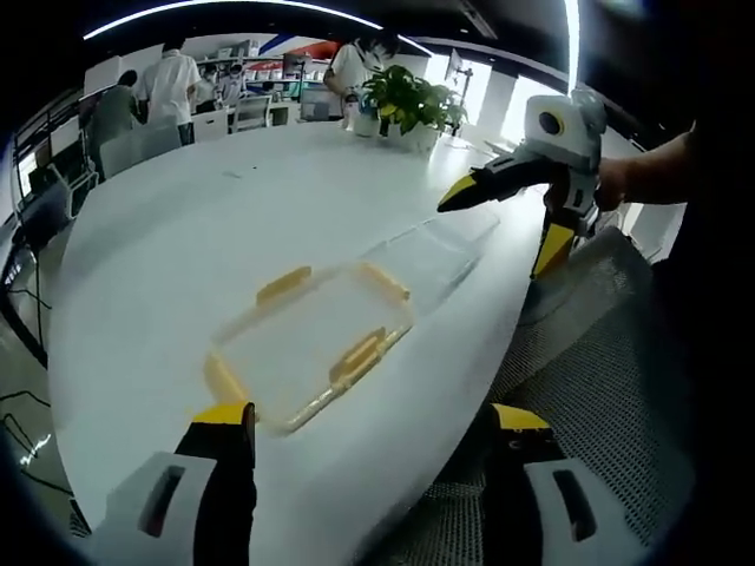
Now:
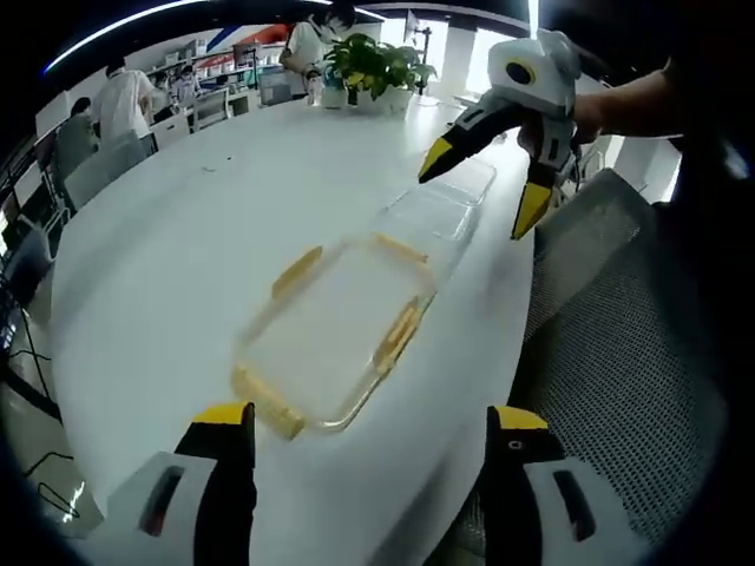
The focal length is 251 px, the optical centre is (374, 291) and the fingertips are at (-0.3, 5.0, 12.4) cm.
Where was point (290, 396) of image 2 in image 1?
[254, 393]
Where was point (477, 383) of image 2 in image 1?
[430, 420]
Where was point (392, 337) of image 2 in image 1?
[349, 360]
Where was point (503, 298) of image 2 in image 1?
[477, 344]
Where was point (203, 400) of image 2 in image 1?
[179, 385]
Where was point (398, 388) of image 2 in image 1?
[351, 408]
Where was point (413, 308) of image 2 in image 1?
[378, 337]
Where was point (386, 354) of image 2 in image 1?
[343, 374]
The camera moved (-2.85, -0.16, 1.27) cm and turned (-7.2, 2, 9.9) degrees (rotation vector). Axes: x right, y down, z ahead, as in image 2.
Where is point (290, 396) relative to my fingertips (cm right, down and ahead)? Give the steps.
Same point in image 1: (254, 393)
Lens distortion: too large to triangulate
Estimated depth ≈ 15.9 cm
Right of the camera ≈ -5.9 cm
Down from the camera ≈ 7.4 cm
Offset = (right, down, depth) - fingertips = (-5.9, 7.4, 15.9) - (-0.3, 5.0, 12.4) = (-5.6, 2.4, 3.5) cm
Between the fingers? no
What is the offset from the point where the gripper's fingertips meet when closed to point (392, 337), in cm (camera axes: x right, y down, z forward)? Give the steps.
Same point in image 1: (349, 360)
Lens distortion: small
With the camera's turn undone = (349, 360) rotated by (7.2, -2, -9.9) degrees = (350, 331)
Parallax in x = 350 - 392 = -42 px
Pixels from centre = 350 - 374 = -24 px
Depth = (focal length * move right - pixels from centre * move ahead) / parallax = (251 * (-2.85) - (-24) * 1.27) / (-42) = (-715.35 - (-30.48)) / (-42) = -684.87 / (-42) = 16.3 cm
Right of the camera = (x - centre x) * depth / focal length = (392 - 374) * 16.3 / 251 = 1.2 cm
Down from the camera = (y - centre y) * depth / focal length = (337 - 291) * 16.3 / 251 = 3.0 cm
Offset = (right, down, depth) - fingertips = (1.2, 3.0, 16.3) - (-0.3, 5.0, 12.4) = (1.5, -2.0, 3.9) cm
Between the fingers? no
